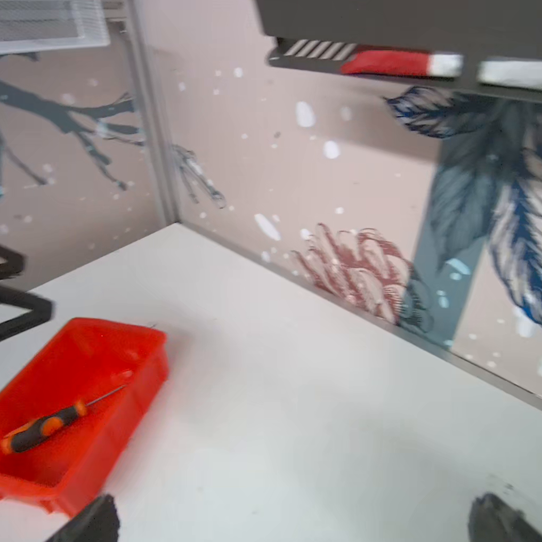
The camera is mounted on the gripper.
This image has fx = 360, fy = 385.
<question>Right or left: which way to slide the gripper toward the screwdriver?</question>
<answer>left</answer>
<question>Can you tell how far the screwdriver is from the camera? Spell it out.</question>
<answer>three hundred seventy-eight millimetres</answer>
